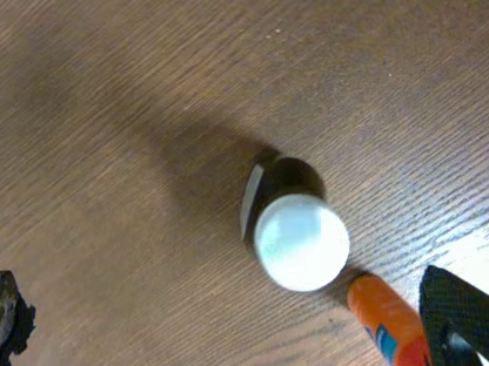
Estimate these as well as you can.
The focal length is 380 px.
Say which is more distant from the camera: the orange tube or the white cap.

the orange tube

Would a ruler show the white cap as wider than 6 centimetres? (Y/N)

N

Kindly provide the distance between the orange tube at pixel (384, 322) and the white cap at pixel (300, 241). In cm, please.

9.6 centimetres

